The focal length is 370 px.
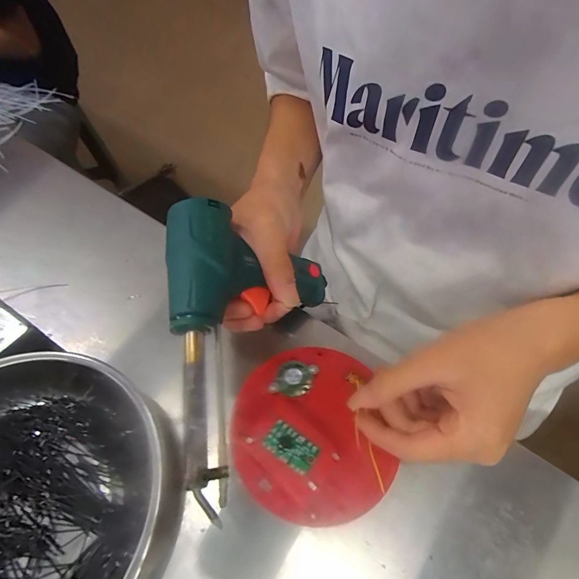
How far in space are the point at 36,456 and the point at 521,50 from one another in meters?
0.38

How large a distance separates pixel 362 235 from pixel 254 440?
195 mm

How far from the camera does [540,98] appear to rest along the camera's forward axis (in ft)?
0.61

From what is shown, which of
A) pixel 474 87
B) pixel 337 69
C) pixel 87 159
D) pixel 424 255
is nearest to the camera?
pixel 474 87

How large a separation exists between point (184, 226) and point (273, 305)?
0.08m

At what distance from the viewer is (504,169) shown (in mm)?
223

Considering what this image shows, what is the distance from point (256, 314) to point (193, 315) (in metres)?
0.05

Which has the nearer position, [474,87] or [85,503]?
[474,87]

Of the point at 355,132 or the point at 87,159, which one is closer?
the point at 355,132

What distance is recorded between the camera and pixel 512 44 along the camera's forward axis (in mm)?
177

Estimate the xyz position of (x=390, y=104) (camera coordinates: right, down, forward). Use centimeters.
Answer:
(6.5, -11.8, 23.5)

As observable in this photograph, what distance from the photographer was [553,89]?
18.2 centimetres

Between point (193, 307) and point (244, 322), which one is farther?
point (244, 322)

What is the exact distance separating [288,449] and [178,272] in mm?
138

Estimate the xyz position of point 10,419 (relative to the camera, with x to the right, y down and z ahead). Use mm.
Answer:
(-200, 93, 265)

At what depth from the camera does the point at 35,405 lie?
0.916 ft

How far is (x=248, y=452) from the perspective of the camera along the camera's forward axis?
0.25m

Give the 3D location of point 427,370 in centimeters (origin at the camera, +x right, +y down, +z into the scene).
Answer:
(8.6, 5.1, 23.2)

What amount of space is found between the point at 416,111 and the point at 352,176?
0.285ft

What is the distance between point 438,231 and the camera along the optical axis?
291 millimetres

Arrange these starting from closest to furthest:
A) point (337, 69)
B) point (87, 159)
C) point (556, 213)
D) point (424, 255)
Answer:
point (556, 213) → point (337, 69) → point (424, 255) → point (87, 159)

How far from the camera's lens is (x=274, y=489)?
0.24m

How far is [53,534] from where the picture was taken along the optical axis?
0.24 m
